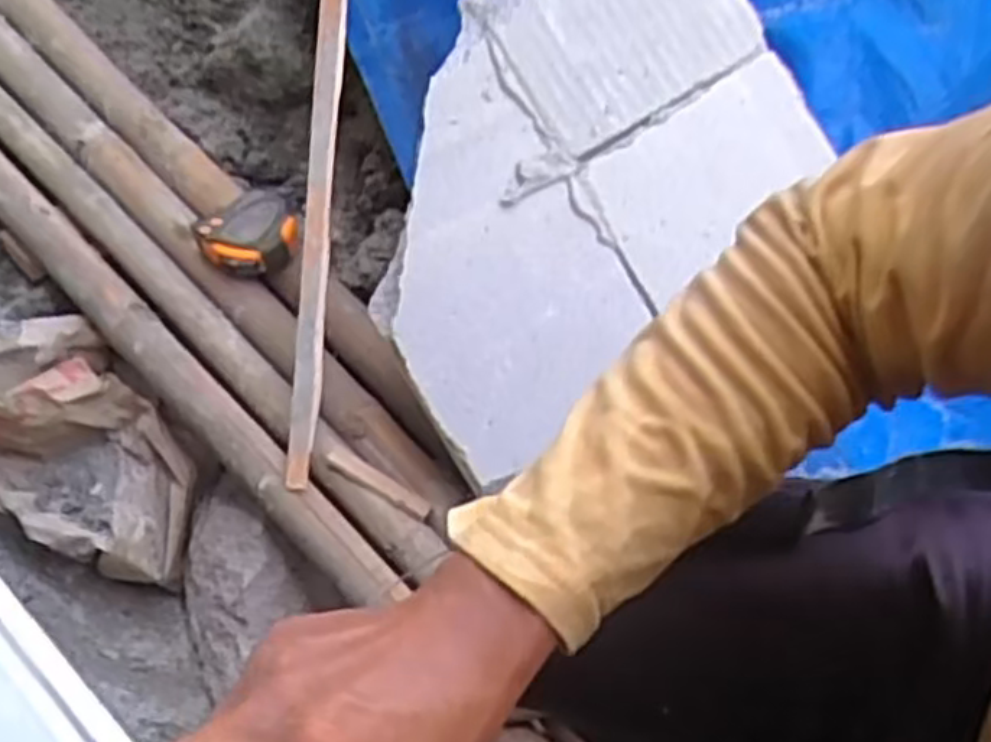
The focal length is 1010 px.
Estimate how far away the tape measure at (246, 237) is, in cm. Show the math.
Opposite edges: (191, 231), (300, 231)
Physical size ≈ 10.8 cm
Size in the image = 300 − 191 = 109 px
Distance = focal length × physical size ÷ size in the image = 1010 × 10.8 ÷ 109 = 100.1 cm
